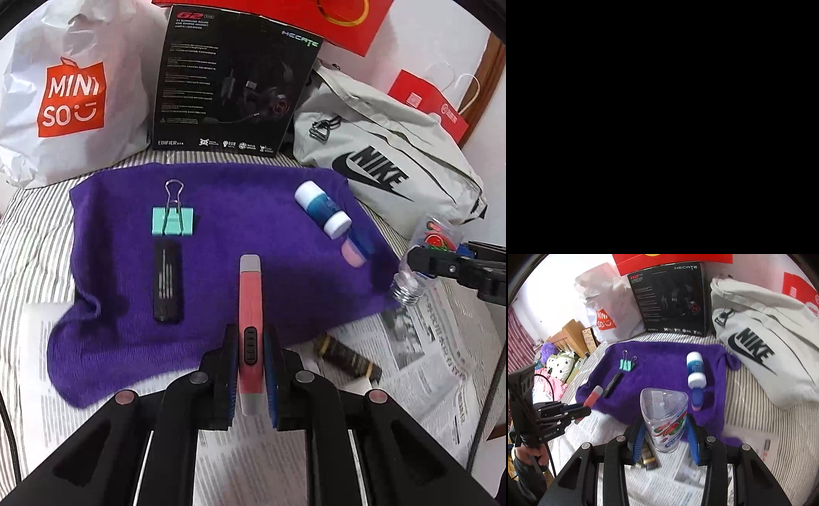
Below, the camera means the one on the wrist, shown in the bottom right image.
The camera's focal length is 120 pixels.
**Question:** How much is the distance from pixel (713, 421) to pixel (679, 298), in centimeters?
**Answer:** roughly 30.3 centimeters

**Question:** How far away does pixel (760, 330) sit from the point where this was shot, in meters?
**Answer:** Its depth is about 0.160 meters.

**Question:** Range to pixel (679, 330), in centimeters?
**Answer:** Looks like 34.9 centimeters.

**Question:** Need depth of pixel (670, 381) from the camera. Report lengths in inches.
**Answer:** That's 10.3 inches.

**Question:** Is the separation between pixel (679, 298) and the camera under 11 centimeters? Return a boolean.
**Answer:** False

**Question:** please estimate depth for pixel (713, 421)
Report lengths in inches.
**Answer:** 6.8 inches or so.

